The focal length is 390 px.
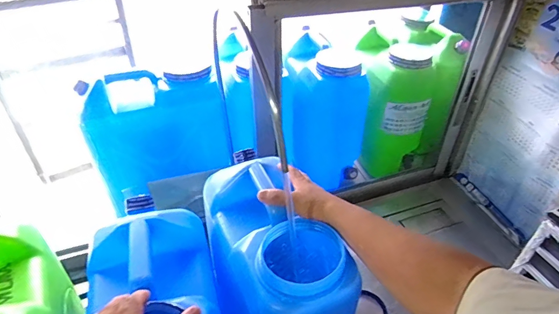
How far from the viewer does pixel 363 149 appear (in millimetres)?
1208

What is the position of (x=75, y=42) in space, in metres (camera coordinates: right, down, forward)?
(-0.579, -0.330, 1.180)

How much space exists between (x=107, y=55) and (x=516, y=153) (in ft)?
3.963

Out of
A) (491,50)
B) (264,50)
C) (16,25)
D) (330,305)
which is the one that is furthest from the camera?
(16,25)

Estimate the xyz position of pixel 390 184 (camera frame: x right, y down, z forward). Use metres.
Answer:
(0.345, 0.084, 1.162)

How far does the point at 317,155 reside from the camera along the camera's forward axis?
1138 millimetres

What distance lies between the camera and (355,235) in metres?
0.520

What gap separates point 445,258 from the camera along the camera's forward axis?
1.348ft

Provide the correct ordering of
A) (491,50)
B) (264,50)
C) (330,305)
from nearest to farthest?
(330,305)
(264,50)
(491,50)

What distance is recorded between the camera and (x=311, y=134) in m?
1.090

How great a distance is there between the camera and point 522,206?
97.7 centimetres

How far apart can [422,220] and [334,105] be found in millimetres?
421

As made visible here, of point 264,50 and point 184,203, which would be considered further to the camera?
point 184,203

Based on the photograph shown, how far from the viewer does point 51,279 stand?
1.957 feet

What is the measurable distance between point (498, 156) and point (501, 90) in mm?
179

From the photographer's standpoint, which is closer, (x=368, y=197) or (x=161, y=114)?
(x=161, y=114)

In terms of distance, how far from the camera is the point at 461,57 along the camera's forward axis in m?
1.076

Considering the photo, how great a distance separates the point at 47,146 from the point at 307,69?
2.752 feet

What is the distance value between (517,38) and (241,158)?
2.408ft

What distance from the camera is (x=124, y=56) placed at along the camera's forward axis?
4.128ft

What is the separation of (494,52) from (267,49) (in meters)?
0.598

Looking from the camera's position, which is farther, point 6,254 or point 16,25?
point 16,25

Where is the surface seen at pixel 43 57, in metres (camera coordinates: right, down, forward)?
(-0.650, -0.276, 1.154)
